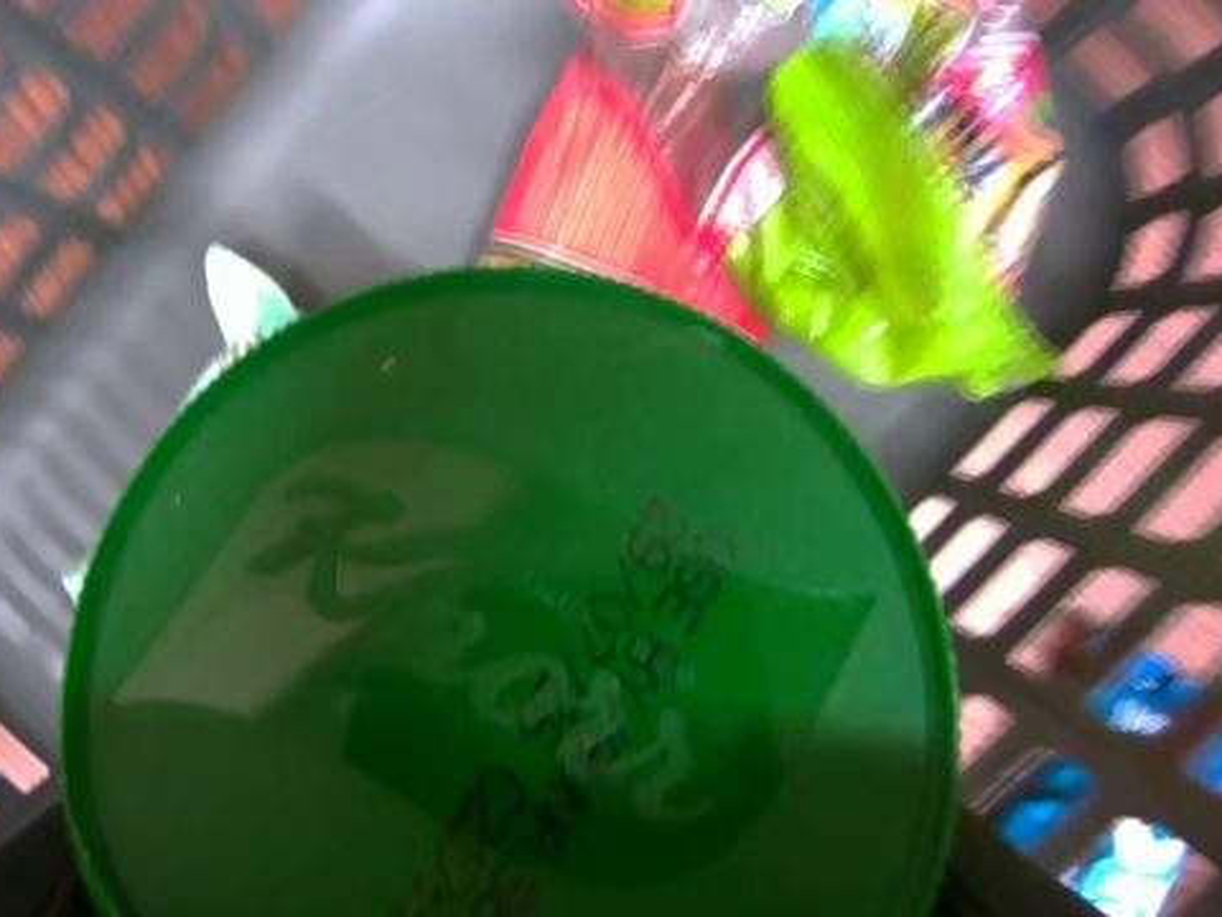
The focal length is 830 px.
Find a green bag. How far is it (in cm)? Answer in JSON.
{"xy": [859, 263], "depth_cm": 18.2}
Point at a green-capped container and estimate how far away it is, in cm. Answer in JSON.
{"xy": [512, 661], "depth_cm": 6.1}
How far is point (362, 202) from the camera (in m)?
0.26
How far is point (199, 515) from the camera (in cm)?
6.5
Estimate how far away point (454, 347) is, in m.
0.07
